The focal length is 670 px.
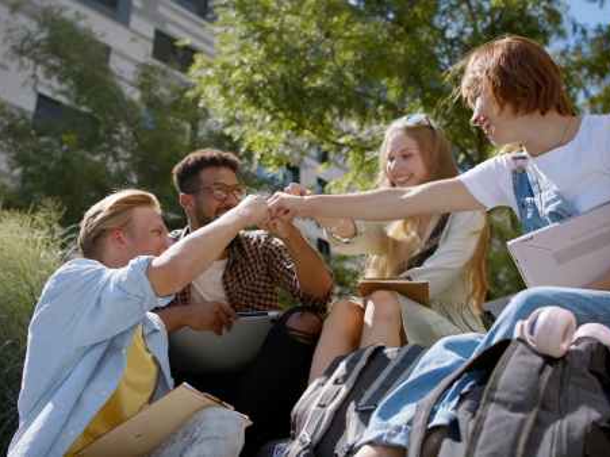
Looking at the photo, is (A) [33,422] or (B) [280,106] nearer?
(A) [33,422]

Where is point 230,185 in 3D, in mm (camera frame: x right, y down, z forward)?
(-489, -280, 4391)

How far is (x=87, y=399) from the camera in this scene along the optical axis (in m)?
2.28

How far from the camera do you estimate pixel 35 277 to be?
4.56 meters

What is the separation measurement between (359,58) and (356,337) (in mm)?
6143

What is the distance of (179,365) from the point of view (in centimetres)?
327

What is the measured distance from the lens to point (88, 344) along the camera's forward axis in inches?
91.9

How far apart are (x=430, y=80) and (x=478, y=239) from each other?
200 inches

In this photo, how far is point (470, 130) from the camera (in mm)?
8196

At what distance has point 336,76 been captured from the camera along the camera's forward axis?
27.9 ft

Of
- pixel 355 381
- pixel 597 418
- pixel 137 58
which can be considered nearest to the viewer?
pixel 597 418

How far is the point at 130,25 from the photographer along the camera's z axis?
20.0 m

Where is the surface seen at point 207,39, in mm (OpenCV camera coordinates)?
(-3256, -6306, 22312)

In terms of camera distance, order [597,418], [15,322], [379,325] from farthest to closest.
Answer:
[15,322] > [379,325] > [597,418]

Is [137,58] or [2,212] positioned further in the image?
[137,58]

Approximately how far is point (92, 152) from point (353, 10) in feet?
16.5

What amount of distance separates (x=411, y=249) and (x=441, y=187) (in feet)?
2.39

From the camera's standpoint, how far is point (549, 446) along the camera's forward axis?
1370 mm

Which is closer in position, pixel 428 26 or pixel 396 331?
pixel 396 331

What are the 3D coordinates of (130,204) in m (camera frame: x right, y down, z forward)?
(-0.76, -0.10, 2.90)

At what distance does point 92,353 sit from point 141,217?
73cm

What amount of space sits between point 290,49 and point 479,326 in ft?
20.0

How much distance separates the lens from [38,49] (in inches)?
482
